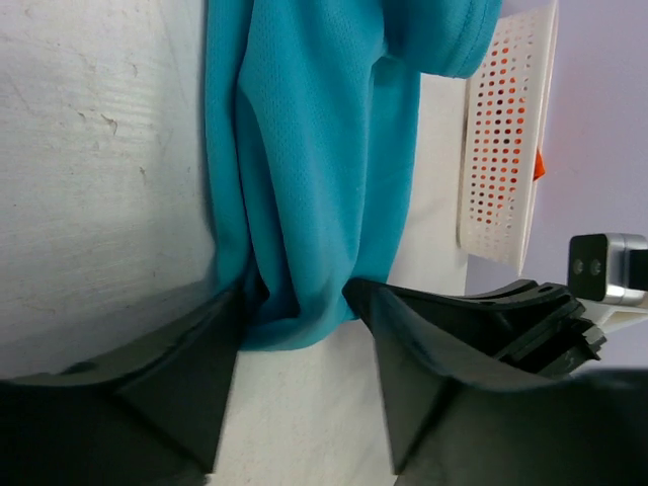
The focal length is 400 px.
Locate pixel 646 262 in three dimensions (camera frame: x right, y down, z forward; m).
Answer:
(0.180, 0.008, 0.218)

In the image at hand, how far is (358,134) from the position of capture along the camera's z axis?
0.158m

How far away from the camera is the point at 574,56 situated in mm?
605

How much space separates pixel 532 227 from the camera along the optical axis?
0.695 metres

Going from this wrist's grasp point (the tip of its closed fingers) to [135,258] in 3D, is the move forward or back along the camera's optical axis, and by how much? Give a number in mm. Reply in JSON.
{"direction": "back", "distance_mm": 26}

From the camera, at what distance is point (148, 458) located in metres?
0.071

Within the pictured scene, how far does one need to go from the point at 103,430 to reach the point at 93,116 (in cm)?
8.4

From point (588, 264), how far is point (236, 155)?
0.740 feet

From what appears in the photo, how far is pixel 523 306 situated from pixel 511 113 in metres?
0.332

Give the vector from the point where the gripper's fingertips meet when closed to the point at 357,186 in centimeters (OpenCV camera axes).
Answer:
(2.0, -4.3, 1.8)

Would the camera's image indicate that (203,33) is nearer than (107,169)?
No

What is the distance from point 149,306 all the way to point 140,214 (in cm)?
3.0

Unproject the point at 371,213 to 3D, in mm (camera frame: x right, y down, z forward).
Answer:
(28, -20, 228)

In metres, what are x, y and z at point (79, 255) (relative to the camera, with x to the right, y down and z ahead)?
(-0.066, 0.002, 0.108)

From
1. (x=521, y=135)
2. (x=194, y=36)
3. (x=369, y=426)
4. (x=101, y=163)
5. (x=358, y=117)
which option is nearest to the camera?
(x=101, y=163)

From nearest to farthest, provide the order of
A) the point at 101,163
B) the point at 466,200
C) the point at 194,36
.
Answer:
1. the point at 101,163
2. the point at 194,36
3. the point at 466,200

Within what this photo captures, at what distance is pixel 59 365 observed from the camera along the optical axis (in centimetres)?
10.7

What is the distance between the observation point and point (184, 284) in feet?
0.465

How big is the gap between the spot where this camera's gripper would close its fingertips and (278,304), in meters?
0.020

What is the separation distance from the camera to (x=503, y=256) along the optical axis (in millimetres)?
525

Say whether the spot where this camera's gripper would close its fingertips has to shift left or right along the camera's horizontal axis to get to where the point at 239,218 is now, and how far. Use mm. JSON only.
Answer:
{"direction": "left", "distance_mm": 26}

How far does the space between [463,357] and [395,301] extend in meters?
0.043

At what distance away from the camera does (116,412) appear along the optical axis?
2.38 inches

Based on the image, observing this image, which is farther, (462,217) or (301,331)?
(462,217)

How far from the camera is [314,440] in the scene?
25.1cm

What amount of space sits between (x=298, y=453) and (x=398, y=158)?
0.181 m

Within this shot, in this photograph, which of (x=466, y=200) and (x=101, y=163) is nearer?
(x=101, y=163)
